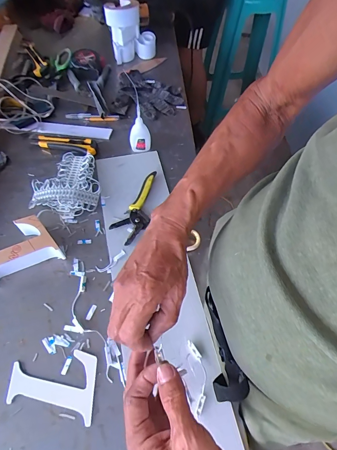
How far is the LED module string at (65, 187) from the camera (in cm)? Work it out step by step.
Edge pixels: (31, 187), (100, 187)
True size: about 13.9 cm
Size in pixels = 100 - 31 = 69 px
Focal length: about 290 px
Depth = focal length * true size / size in pixels = 290 * 13.9 / 69 = 58.4 cm
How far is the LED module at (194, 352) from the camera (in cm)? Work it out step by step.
Edge pixels: (187, 341), (201, 362)
True size: about 3.8 cm
Size in pixels = sqrt((201 - 187)^2 + (362 - 341)^2) = 25 px
Depth = focal length * true size / size in pixels = 290 * 3.8 / 25 = 44.1 cm
